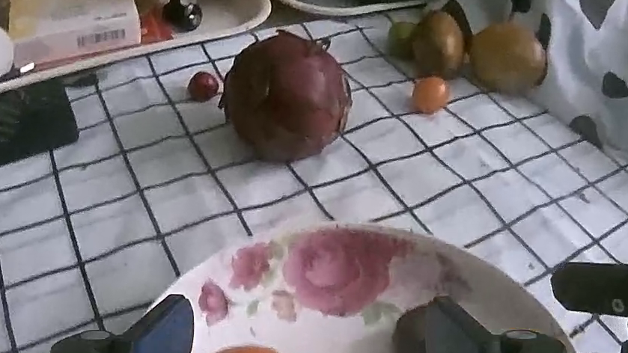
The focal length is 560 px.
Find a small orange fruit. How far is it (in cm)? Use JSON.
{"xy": [429, 95], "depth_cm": 40.1}
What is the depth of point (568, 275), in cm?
18.5
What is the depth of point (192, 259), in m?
0.289
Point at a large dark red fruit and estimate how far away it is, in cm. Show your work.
Position in the image: (289, 101)
Edge pixels: (251, 44), (321, 150)
Span in pixels = √((321 - 251)² + (150 - 44)²) = 127 px
Actual span ≈ 7.6 cm
Distance from the camera = focal length · actual span / span in pixels = 560 · 7.6 / 127 = 33.5 cm
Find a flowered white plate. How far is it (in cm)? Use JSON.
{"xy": [352, 280], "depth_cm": 27.3}
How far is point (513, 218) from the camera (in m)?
0.330
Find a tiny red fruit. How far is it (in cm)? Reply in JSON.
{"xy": [204, 86], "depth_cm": 39.3}
